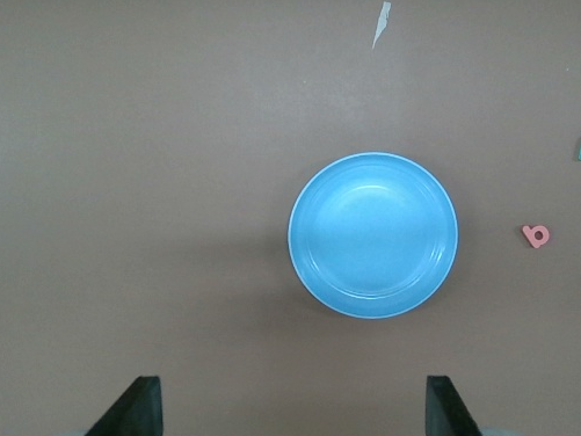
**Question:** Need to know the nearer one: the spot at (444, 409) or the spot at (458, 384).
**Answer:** spot at (444, 409)

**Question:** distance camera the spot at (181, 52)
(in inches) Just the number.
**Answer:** 21

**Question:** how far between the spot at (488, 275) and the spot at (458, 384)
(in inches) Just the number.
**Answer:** 6

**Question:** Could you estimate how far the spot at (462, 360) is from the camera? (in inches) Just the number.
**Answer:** 22

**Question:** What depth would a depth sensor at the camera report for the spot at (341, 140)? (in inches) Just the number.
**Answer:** 21

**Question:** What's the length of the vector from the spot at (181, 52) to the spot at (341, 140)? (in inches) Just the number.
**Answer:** 8

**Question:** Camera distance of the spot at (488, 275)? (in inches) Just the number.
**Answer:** 21

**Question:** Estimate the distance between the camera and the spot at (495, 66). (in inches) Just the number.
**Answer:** 20

